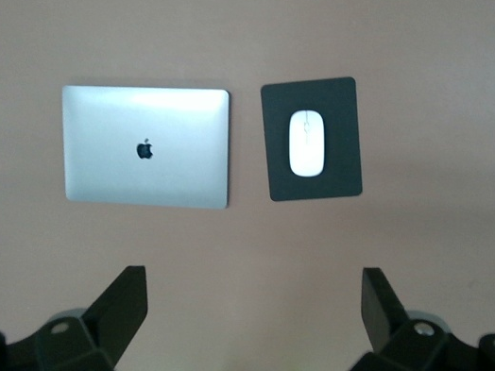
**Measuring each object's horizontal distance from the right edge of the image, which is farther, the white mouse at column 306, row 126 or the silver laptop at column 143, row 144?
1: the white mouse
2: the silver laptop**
2

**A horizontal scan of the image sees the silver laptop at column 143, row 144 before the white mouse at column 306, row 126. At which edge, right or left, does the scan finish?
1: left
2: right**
2

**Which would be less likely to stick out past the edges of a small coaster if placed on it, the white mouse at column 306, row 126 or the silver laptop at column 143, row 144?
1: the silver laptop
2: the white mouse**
2

